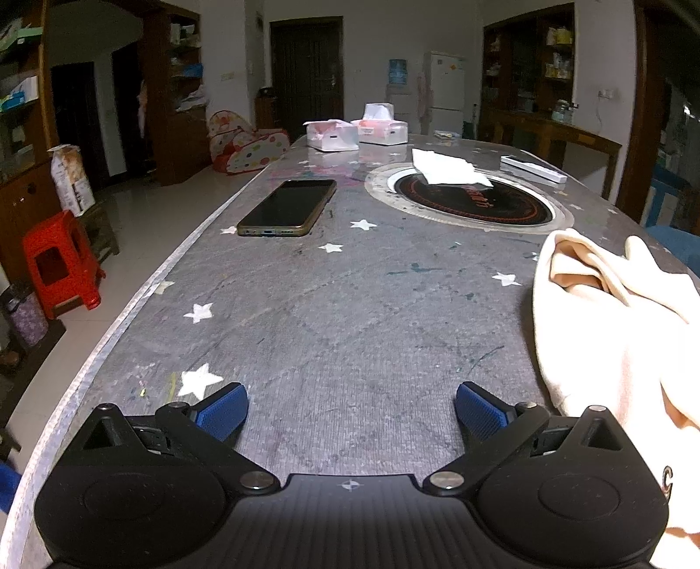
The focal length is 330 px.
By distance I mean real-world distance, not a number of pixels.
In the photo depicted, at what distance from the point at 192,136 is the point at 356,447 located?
3.838m

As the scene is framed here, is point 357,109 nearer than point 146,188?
No

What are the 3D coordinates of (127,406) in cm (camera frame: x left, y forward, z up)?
(13.0, 15.0, -5.7)

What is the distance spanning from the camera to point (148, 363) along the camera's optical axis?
177 mm

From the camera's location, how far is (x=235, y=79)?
3.074 m

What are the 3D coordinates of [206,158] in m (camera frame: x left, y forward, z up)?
(1.686, 3.211, 1.724)

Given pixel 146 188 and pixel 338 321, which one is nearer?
pixel 338 321

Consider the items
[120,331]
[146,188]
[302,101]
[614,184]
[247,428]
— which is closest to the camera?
[247,428]

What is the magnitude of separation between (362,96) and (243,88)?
5.553 feet

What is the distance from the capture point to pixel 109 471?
0.162ft

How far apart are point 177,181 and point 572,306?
11.896ft

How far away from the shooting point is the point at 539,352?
16.9cm

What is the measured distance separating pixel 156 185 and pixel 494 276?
3629 millimetres

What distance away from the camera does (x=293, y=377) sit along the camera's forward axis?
0.174m

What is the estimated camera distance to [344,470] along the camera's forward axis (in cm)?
13.2

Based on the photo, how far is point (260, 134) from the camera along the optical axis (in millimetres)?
3216

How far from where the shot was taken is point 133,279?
4.768 feet
